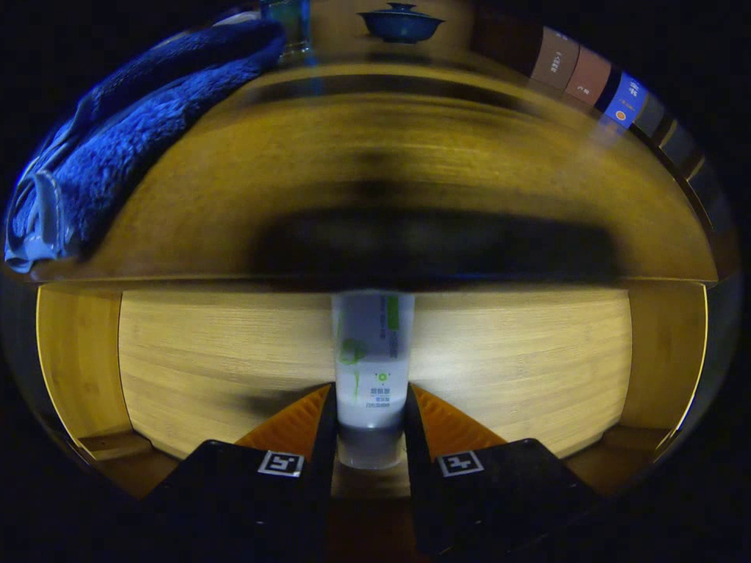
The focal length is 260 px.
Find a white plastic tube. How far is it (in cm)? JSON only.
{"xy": [361, 364], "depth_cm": 11.5}
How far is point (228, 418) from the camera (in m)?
0.134
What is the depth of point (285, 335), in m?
0.145
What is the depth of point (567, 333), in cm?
14.3
